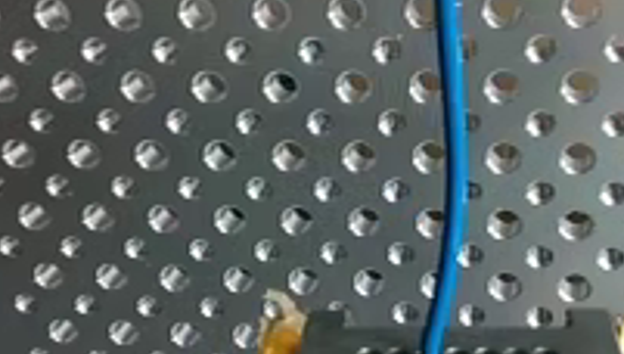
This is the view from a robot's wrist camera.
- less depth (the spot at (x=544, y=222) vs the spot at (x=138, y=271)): The spot at (x=544, y=222).
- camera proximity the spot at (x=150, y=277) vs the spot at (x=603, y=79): The spot at (x=603, y=79).
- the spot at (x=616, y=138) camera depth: 24.0 centimetres.
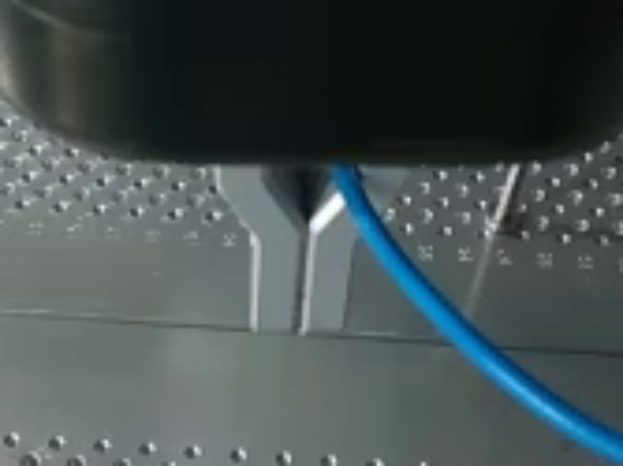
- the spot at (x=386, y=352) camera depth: 53.8 centimetres.
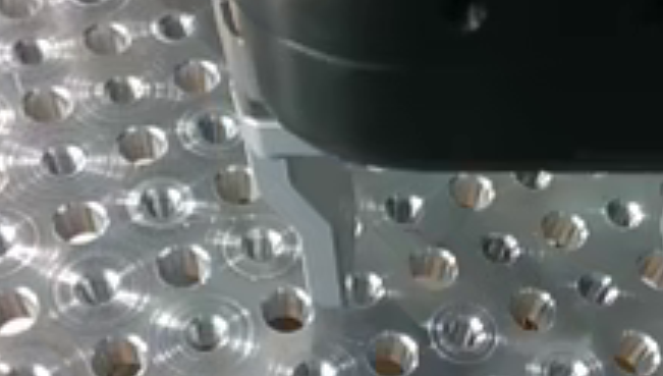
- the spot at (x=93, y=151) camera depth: 18.2 centimetres.
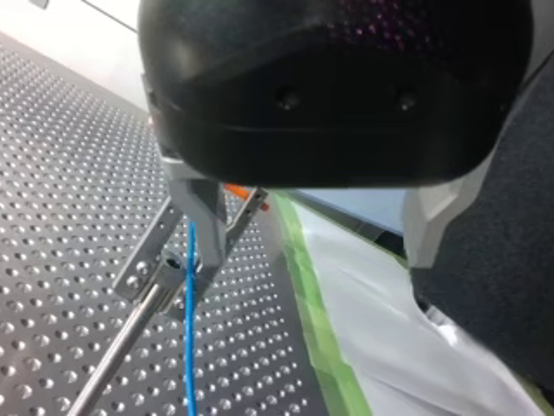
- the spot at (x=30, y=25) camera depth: 111.5 centimetres.
